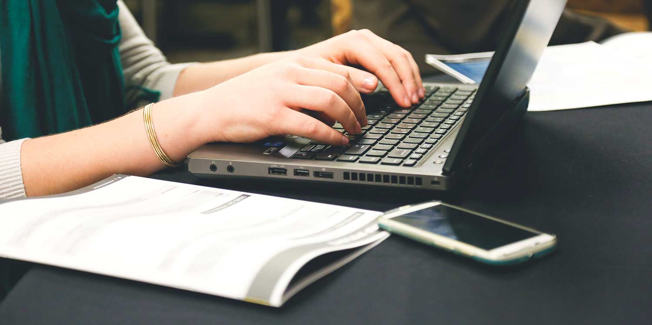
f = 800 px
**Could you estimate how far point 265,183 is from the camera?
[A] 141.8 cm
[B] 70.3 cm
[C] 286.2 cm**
B

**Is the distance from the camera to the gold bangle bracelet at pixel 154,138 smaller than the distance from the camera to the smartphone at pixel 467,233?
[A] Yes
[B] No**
B

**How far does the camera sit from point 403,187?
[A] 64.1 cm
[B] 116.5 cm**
A

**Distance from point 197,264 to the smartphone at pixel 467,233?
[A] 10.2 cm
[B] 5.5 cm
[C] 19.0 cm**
C

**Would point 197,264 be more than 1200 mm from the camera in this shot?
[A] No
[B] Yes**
A

